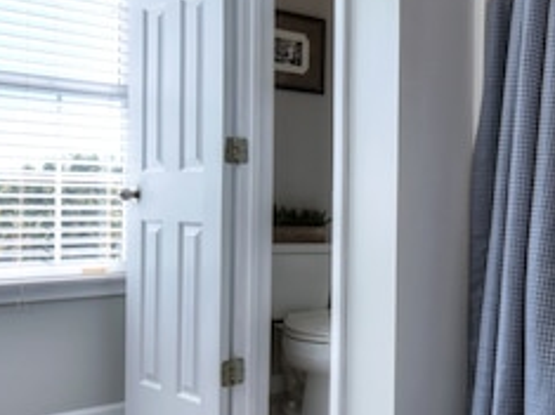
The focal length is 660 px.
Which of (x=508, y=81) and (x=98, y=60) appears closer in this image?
(x=508, y=81)

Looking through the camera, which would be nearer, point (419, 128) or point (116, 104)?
point (419, 128)

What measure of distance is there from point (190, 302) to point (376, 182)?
1.08 meters

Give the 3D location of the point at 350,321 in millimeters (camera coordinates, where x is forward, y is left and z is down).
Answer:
(1731, -201, 294)

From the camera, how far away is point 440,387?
1630 millimetres

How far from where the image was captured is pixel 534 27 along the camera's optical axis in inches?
53.8

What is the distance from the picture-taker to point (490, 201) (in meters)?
1.58

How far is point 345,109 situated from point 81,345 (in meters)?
1.66

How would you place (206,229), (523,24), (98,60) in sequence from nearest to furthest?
(523,24), (206,229), (98,60)

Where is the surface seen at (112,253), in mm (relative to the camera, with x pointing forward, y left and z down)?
(2948, 613, 175)

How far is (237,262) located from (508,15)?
4.14 feet

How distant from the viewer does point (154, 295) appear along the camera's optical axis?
2.66m

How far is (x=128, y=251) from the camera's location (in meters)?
2.79

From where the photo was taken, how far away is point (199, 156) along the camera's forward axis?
2.42 metres

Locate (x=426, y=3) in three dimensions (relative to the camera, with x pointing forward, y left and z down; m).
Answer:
(1.56, -0.37, -0.50)

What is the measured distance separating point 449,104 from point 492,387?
2.29 ft

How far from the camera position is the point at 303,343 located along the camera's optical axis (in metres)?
2.53

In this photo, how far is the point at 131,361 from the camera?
2806mm

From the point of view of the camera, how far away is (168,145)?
8.39 feet

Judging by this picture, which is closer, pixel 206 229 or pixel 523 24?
pixel 523 24

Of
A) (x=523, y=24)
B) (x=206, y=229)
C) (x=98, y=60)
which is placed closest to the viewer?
(x=523, y=24)

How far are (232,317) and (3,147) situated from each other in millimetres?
1078

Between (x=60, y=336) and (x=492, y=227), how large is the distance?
6.26 ft
